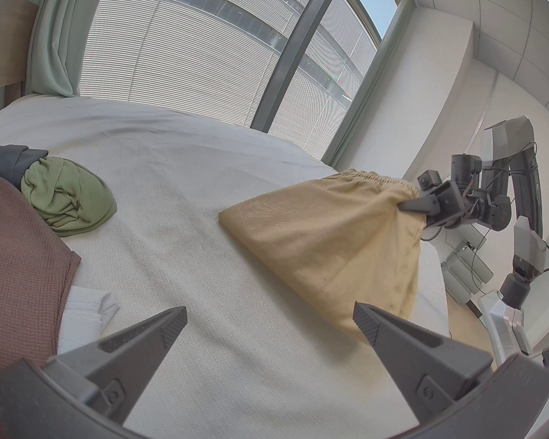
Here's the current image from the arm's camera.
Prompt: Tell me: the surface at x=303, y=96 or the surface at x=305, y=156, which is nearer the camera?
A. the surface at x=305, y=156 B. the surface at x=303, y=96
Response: A

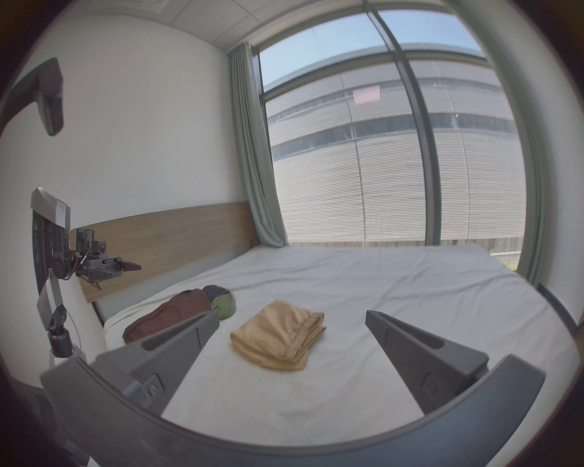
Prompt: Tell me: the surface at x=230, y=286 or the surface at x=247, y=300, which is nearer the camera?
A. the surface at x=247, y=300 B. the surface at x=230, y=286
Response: A

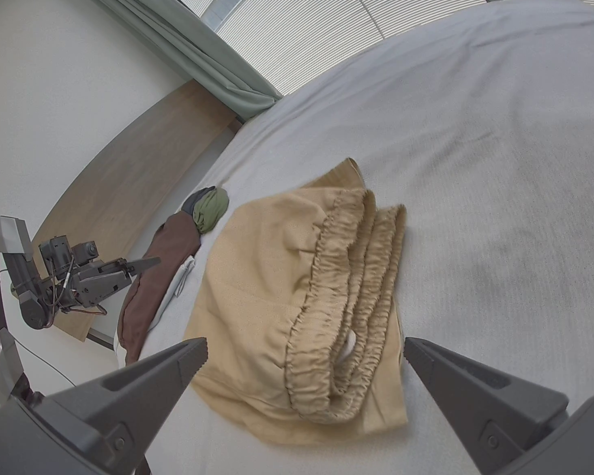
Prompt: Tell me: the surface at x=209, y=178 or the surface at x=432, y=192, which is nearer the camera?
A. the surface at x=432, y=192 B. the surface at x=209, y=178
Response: A

